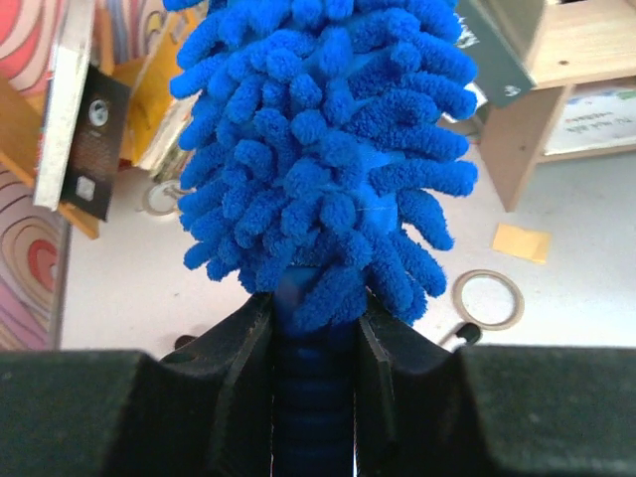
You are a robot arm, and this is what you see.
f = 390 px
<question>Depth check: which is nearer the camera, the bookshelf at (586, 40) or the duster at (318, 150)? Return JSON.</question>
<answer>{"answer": "duster"}</answer>
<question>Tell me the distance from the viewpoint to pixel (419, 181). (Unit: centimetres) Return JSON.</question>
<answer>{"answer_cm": 10.7}</answer>
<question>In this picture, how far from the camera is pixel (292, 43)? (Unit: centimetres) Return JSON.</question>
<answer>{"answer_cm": 10.3}</answer>
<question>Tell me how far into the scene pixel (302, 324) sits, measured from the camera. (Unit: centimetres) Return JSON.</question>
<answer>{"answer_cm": 10.5}</answer>
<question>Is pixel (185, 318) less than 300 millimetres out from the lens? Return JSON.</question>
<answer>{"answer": false}</answer>
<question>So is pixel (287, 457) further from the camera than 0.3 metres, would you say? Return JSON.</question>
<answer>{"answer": false}</answer>
